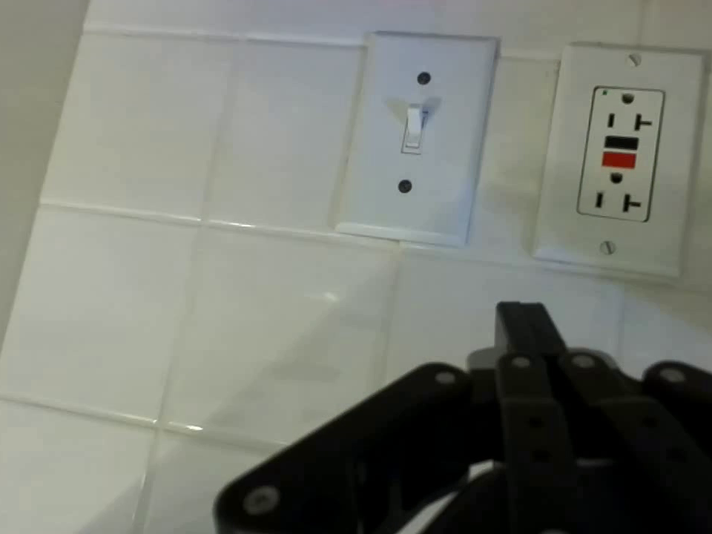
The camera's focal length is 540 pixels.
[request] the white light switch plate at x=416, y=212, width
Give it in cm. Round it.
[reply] 7 centimetres.
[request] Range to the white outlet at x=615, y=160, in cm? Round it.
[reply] 27 centimetres.
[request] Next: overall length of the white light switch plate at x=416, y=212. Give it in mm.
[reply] 113 millimetres.
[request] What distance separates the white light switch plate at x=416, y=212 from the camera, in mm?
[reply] 275 millimetres.
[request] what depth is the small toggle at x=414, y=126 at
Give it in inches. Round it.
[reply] 11 inches.
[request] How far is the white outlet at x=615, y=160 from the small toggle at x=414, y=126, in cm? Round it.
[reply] 10 centimetres.
